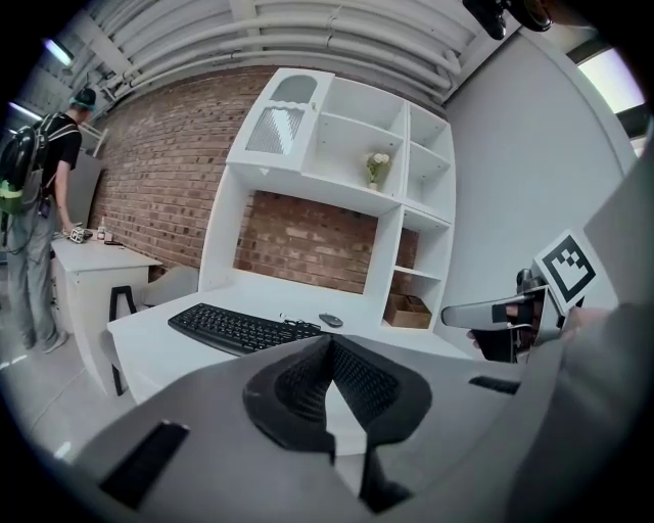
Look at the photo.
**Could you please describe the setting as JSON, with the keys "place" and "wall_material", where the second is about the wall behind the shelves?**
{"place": "indoor room", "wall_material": "brick"}

**The surface at x=442, y=331 is further than the mouse at x=330, y=319 by how much?**
0.286 metres

**Say the depth of the surface at x=402, y=155.**
0.566 metres

**what is distance between the mouse at x=330, y=319 and the surface at x=270, y=273**
0.457 metres

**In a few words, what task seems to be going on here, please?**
Handling items at a desk with grippers

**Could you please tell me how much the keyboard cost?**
I'm sorry, but the keyboard's price can't be told from this photo.

